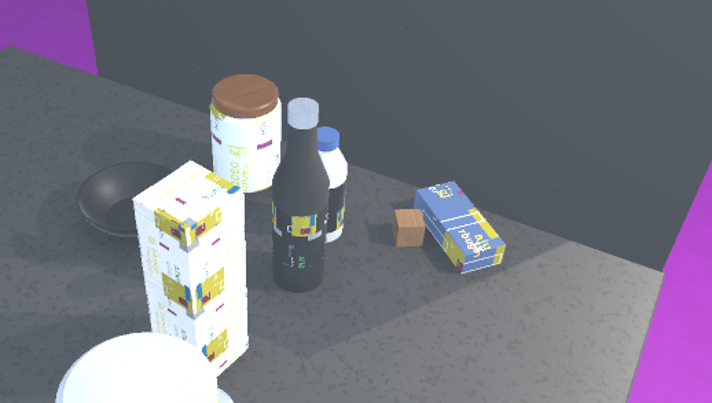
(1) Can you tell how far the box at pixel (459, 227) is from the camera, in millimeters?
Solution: About 975 mm.
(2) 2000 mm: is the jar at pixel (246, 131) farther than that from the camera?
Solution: No.
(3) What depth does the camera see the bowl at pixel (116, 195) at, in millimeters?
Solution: About 1011 mm.
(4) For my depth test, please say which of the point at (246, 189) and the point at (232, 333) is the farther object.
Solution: The point at (246, 189).
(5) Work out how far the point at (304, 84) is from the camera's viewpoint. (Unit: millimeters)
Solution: About 1325 mm.
